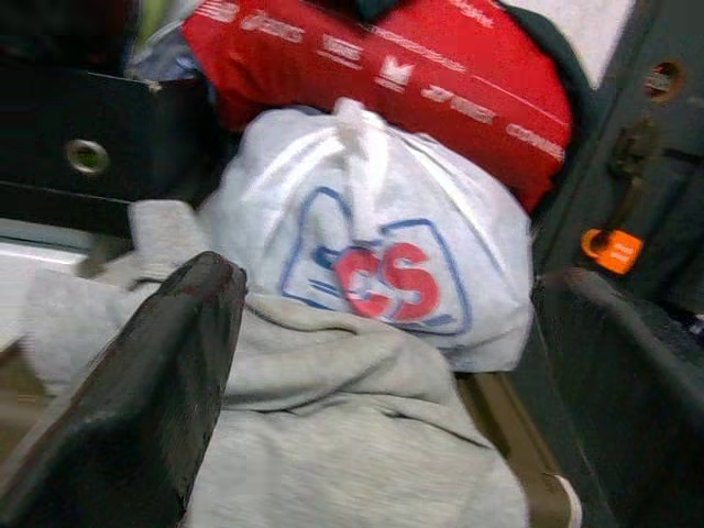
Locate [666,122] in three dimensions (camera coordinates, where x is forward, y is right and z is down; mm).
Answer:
(659, 466, -205)

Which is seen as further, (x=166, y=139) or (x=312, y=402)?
(x=166, y=139)

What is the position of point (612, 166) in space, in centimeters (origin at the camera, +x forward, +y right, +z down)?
(68.9, 40.4, -14.6)

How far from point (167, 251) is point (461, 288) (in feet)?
0.702

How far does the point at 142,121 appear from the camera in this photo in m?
0.311

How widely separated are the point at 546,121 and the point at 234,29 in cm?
29.9

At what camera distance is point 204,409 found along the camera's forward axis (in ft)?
0.263

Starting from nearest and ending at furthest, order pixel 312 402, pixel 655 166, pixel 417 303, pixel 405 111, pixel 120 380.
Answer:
pixel 120 380, pixel 312 402, pixel 417 303, pixel 405 111, pixel 655 166

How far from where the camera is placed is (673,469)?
0.201 ft

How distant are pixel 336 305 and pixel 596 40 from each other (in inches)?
23.00

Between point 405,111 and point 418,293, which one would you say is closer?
point 418,293

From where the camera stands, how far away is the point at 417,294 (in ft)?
1.053

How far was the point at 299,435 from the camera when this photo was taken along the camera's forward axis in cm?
24.0

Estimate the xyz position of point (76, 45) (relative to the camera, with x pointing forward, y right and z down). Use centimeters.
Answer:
(29.3, -18.2, -14.2)

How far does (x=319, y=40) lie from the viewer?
39.1 cm

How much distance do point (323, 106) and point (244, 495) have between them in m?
0.339

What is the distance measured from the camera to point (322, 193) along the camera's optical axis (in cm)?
34.0

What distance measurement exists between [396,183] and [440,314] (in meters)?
0.104

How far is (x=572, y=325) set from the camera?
0.087m

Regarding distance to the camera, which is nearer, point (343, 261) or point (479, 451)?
point (479, 451)

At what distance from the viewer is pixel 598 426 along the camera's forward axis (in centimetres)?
7.8

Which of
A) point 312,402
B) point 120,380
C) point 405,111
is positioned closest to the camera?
point 120,380

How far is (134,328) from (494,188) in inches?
15.06
